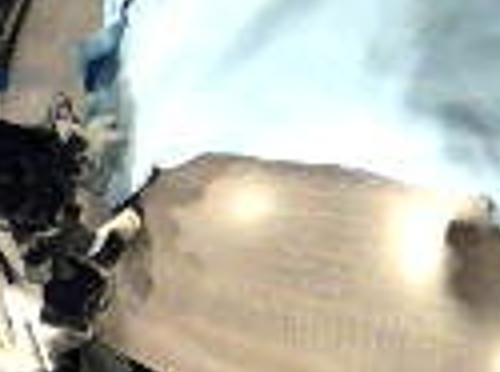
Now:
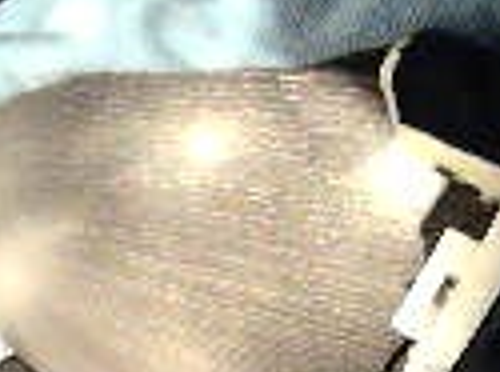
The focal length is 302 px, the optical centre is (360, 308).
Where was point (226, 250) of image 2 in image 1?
[354, 240]
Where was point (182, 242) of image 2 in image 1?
[333, 237]
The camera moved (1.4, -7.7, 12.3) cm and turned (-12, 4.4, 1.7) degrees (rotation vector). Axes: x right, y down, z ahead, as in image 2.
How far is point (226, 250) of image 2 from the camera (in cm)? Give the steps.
In image 1: (354, 240)
Lens distortion: too large to triangulate
Depth by eye ~ 7.9 cm
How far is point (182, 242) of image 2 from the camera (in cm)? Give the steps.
In image 1: (333, 237)
Lens distortion: too large to triangulate
Depth by eye ~ 8.1 cm
